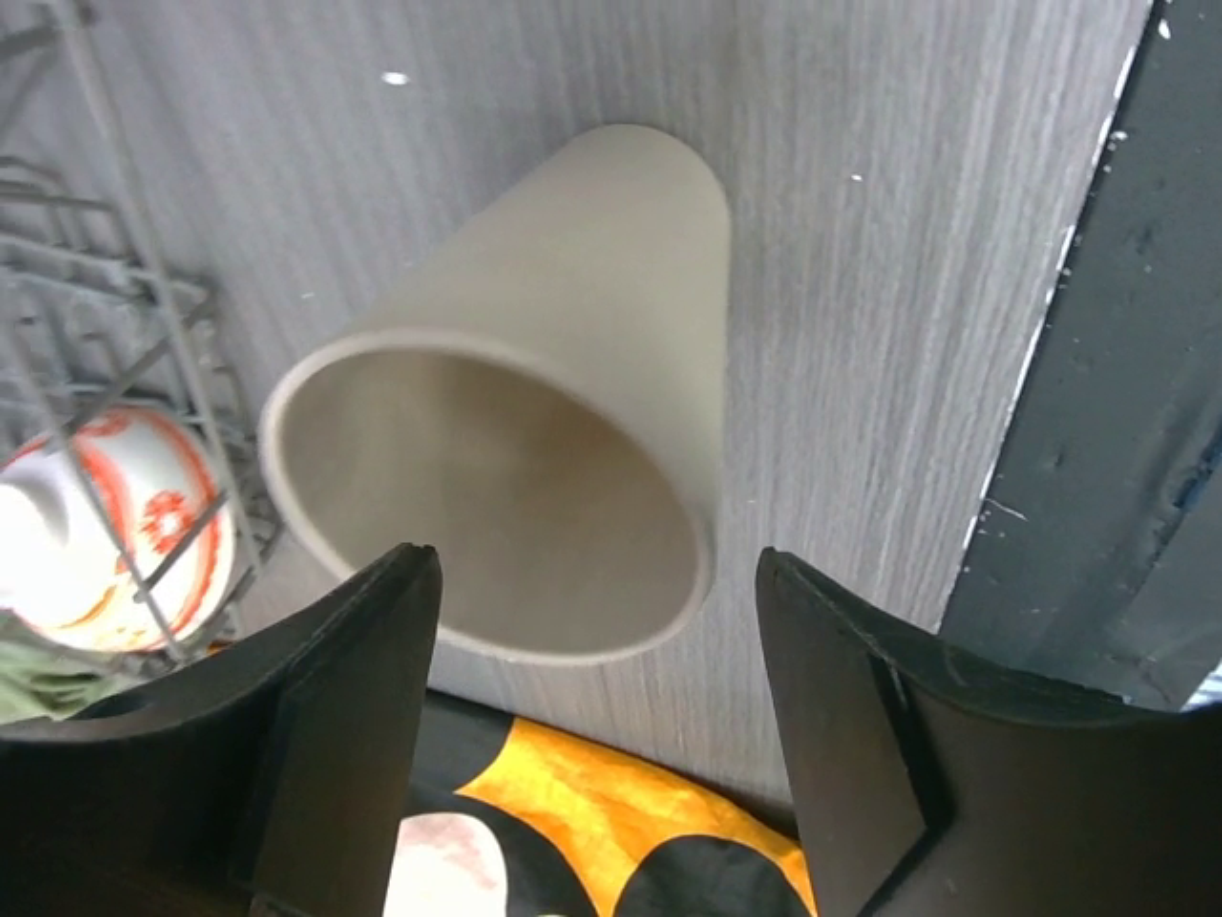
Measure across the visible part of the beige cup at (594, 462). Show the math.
True span: about 8.1 cm
Opposite edges: (426, 260), (704, 595)
Span in the image = sqrt((704 - 426)^2 + (595 - 260)^2) = 435 px
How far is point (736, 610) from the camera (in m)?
0.351
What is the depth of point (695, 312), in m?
0.152
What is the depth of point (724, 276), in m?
0.193
